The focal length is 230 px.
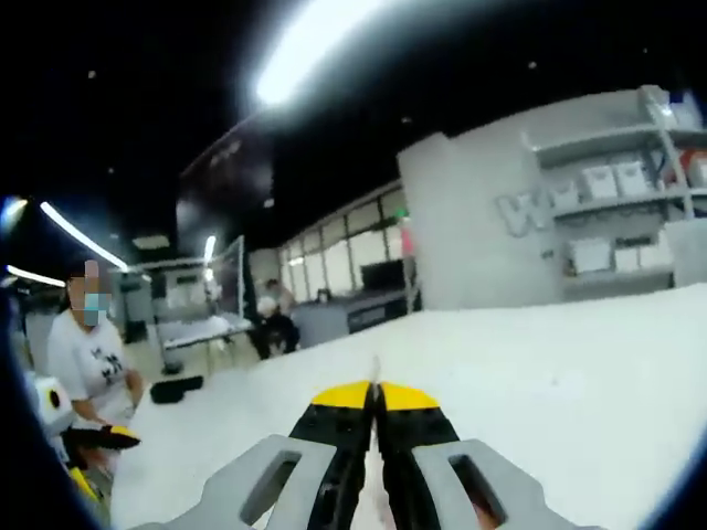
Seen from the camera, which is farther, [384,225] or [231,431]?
[384,225]

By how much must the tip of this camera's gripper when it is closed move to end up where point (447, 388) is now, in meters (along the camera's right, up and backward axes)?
(0.131, -0.147, -0.234)

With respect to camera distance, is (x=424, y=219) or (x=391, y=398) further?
(x=424, y=219)

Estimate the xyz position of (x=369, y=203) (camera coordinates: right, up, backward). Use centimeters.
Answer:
(4.0, 123.9, -399.8)

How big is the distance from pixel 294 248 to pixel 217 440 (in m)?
5.376

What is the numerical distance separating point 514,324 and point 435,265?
214.7 centimetres

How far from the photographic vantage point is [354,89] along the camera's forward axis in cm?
185.9

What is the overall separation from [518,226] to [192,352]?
4.620 m

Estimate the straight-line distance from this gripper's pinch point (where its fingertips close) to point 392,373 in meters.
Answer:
0.386

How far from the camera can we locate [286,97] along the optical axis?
1.759 metres

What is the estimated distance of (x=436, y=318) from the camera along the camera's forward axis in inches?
37.66

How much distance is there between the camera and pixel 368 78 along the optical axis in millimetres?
1724

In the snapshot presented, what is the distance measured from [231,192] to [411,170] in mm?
2701

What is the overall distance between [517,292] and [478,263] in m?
0.529

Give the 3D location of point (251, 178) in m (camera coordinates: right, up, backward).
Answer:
(-0.323, 0.267, -0.556)

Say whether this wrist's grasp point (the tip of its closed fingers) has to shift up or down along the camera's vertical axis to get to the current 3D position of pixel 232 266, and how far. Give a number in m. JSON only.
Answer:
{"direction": "up", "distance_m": 0.079}

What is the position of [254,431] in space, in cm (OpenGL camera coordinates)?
(-17.9, -25.0, -27.8)

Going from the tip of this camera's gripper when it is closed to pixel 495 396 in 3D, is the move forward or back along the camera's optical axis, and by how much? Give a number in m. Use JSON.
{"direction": "forward", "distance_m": 0.162}

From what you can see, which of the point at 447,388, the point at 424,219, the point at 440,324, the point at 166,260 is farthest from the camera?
the point at 166,260

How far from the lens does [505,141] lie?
1.931m

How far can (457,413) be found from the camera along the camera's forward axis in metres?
0.278

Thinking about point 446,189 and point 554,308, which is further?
point 446,189

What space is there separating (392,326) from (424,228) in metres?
2.101

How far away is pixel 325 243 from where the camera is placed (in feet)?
15.936

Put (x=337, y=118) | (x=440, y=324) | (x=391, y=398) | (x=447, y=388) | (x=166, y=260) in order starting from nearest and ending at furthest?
(x=391, y=398) < (x=447, y=388) < (x=440, y=324) < (x=337, y=118) < (x=166, y=260)

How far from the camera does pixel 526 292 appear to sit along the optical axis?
6.393 feet

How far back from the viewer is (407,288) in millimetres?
2963
